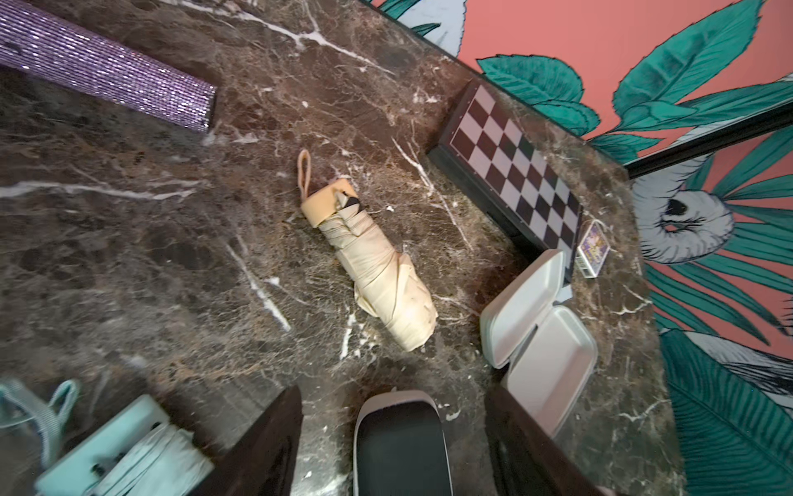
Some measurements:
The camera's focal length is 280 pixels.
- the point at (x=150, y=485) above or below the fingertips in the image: below
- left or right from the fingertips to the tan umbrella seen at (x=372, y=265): left
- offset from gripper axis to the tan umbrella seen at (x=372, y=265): left: 1 cm and down: 4 cm
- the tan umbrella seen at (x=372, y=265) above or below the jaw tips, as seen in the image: above
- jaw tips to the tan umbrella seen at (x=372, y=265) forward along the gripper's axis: 15 cm
